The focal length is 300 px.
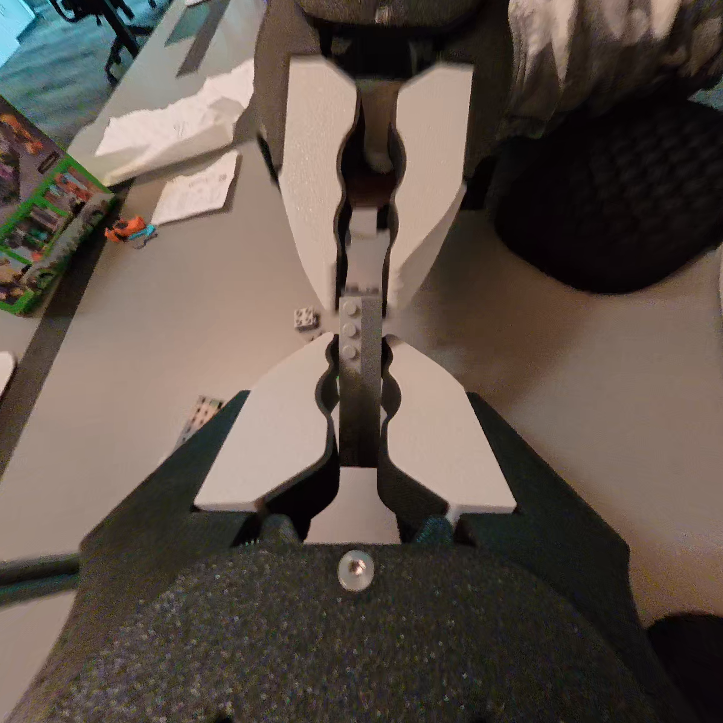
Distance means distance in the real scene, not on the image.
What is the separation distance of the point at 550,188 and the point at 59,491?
0.46 m

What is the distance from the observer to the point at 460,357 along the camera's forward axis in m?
0.21

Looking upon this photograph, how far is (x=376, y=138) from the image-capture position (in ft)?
0.47

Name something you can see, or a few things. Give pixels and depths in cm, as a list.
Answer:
- small pale grey brick (305, 318): 24.5 cm
- grey counter (196, 321): 28.6 cm
- green-edged set box (43, 219): 34.6 cm

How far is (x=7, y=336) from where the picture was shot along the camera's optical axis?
0.34 metres

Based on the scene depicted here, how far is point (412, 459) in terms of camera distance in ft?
0.24

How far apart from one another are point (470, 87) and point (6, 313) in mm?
528

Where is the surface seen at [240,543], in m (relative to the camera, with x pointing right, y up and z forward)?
(-0.023, -0.035, 0.059)

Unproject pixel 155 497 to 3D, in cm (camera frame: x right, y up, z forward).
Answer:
(-4.3, -2.8, 6.3)

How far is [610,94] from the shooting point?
218mm

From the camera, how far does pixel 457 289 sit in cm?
23.6

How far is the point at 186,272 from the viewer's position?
1.036ft

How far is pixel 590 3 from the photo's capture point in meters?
0.17

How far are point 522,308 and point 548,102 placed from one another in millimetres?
135

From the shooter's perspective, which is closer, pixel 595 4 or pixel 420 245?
pixel 420 245

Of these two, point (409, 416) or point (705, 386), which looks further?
point (705, 386)

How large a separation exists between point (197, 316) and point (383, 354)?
239 mm

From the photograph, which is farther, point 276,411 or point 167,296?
point 167,296
